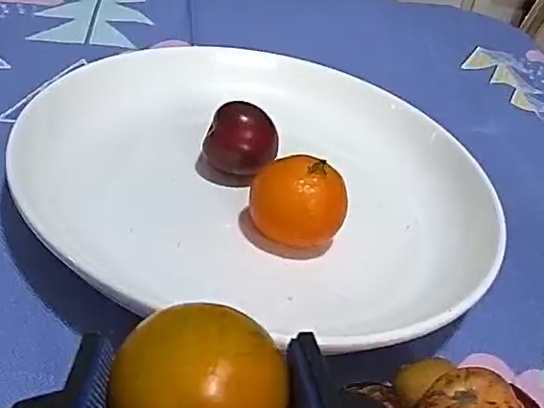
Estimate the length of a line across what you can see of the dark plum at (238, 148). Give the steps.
Physical size ≈ 4.3 cm
Endpoints: (225, 180), (257, 106)
Size in pixels = √((257 − 225)² + (180 − 106)²) = 81 px
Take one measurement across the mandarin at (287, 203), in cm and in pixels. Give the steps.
Physical size ≈ 4.6 cm
Endpoints: (249, 197), (347, 214)
Size in pixels = √((347 − 249)² + (214 − 197)²) = 99 px
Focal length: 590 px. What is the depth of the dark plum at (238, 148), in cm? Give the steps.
Depth = focal length × physical size / size in pixels = 590 × 4.3 / 81 = 31.3 cm
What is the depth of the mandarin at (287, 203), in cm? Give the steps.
Depth = focal length × physical size / size in pixels = 590 × 4.6 / 99 = 27.4 cm
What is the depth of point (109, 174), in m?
0.310
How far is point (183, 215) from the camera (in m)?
0.293
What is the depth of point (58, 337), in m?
0.230
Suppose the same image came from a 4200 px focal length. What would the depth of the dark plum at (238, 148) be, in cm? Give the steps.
Depth = focal length × physical size / size in pixels = 4200 × 4.3 / 81 = 223.0 cm
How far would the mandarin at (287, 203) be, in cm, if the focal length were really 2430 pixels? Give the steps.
Depth = focal length × physical size / size in pixels = 2430 × 4.6 / 99 = 112.9 cm
